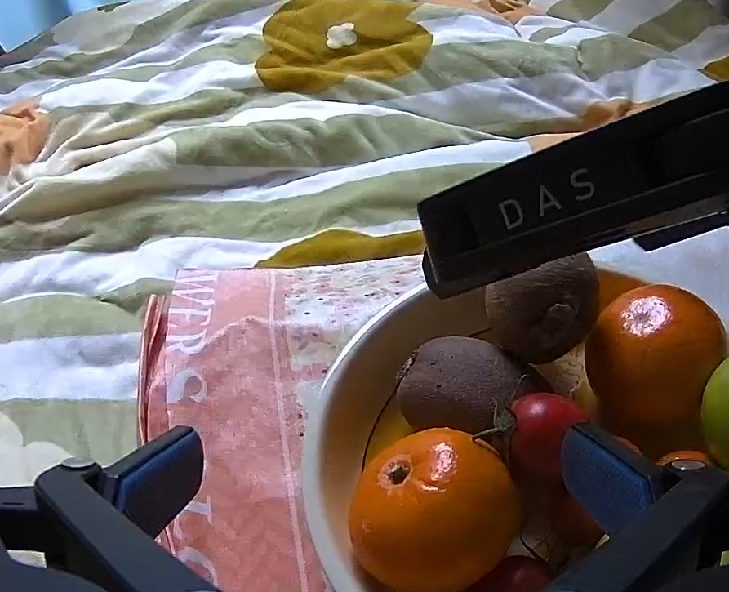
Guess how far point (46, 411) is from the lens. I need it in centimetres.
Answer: Roughly 50.7 cm
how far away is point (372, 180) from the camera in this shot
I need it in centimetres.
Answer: Roughly 66.7 cm
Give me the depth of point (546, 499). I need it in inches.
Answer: Roughly 7.4 in
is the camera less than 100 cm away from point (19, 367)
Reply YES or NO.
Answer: YES
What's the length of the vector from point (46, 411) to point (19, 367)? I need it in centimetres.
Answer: Roughly 7.7 cm
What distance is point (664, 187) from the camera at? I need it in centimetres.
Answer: Roughly 10.0 cm
